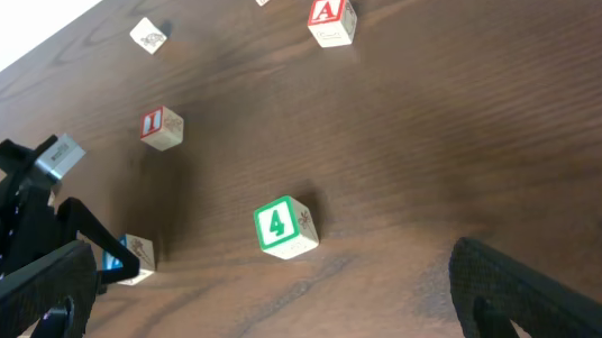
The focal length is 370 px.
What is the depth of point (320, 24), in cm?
30.0
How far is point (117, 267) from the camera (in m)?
0.293
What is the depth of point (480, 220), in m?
0.206
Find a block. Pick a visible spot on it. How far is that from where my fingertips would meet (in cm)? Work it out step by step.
Where the fingertips would meet: at (266, 268), depth ~ 9.5 cm
Block: at (284, 221), depth ~ 23.6 cm
Forward = object depth - fingertip depth = 23.6 - 9.5 = 14.1 cm
Right of the fingertips ~ 1.1 cm
Down from the fingertips ~ 2.2 cm
Total distance = sqrt(forward**2 + right**2 + down**2) = sqrt(14.1**2 + 1.1**2 + 2.2**2) = 14.3 cm
